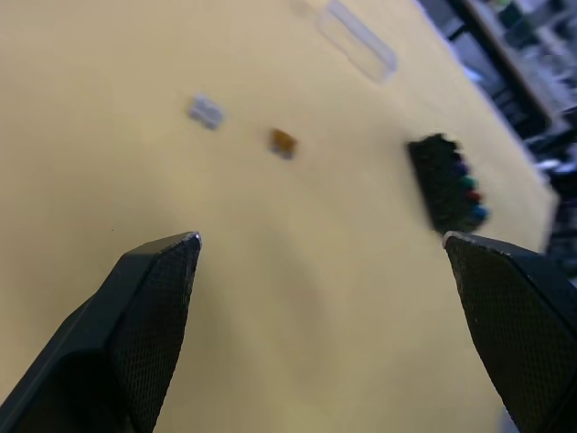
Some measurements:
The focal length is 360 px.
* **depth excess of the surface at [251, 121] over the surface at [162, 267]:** 15 cm
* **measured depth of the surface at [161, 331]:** 7 cm
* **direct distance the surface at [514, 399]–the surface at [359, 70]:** 35 cm
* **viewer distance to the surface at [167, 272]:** 8 cm
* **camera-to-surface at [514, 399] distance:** 7 cm
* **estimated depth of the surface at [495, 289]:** 8 cm
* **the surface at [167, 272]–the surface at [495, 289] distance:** 7 cm
